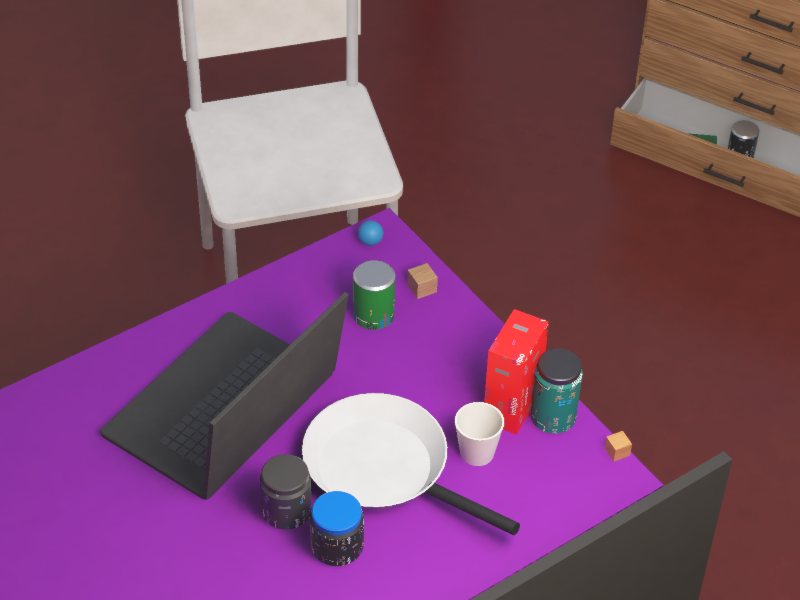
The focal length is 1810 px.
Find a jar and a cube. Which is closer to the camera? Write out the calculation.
Jar: pixel (336, 528), depth ~ 281.5 cm
Cube: pixel (422, 281), depth ~ 326.4 cm
Depths: 281.5 < 326.4
Closer: jar
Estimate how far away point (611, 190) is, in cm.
478.7
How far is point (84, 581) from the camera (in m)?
2.855
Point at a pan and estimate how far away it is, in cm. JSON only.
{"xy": [384, 455], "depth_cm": 303.4}
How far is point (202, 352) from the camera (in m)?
3.175
